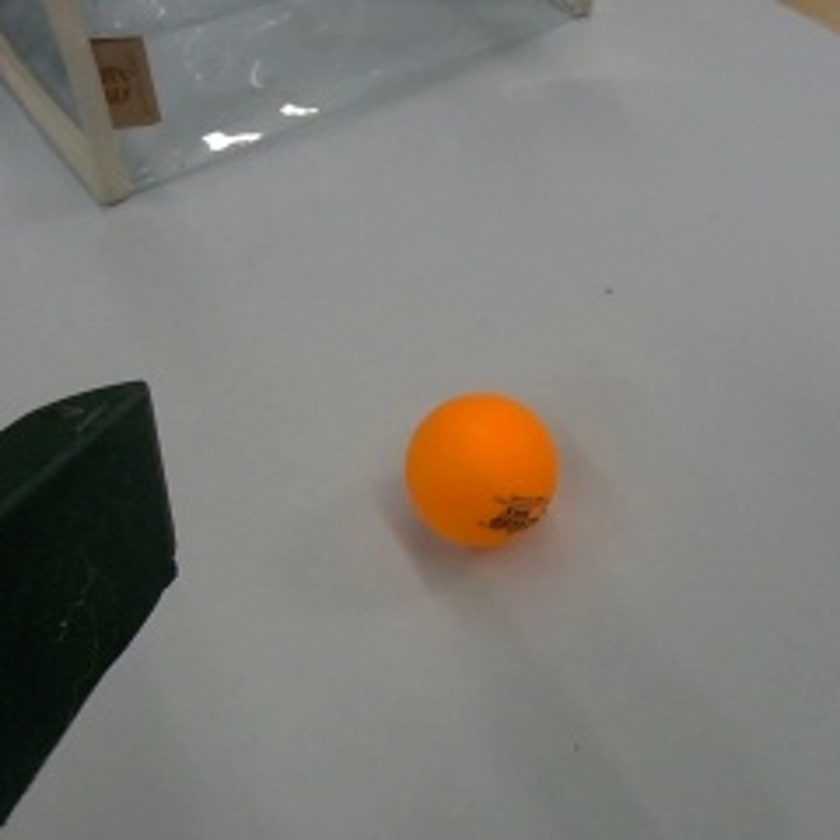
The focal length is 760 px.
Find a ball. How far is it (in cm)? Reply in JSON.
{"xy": [484, 470], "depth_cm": 18.6}
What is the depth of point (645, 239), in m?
0.284
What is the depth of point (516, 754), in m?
0.180
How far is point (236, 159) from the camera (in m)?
0.311
